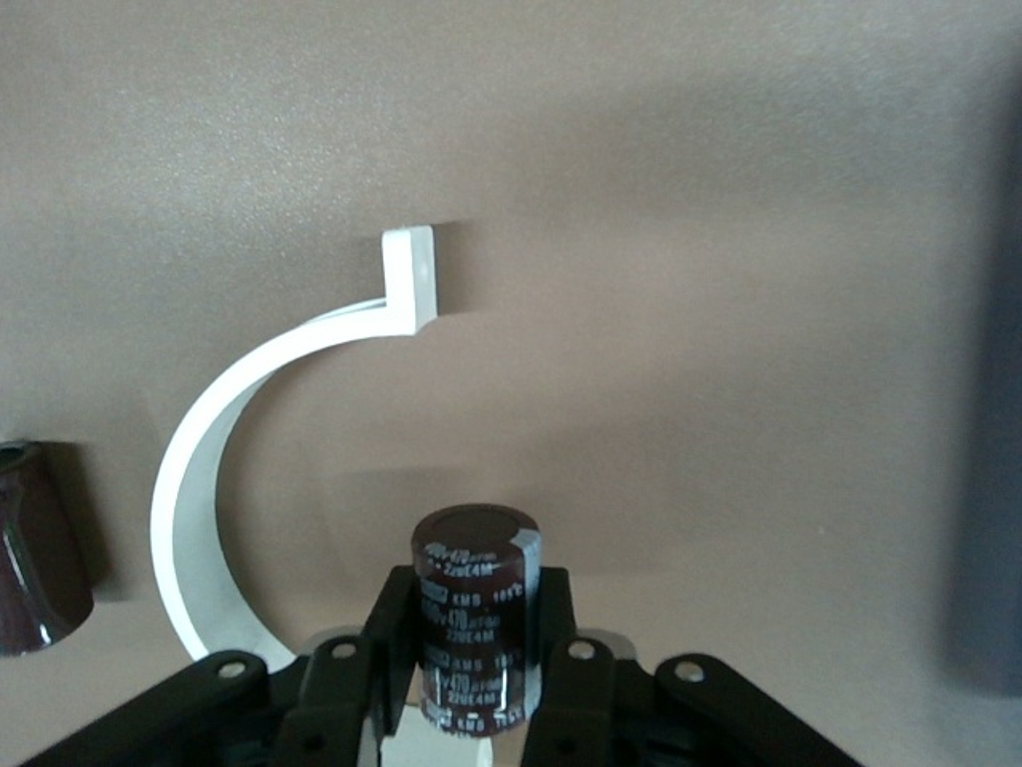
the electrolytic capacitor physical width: 2.5 cm
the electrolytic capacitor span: 5.2 cm
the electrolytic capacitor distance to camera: 13.2 cm
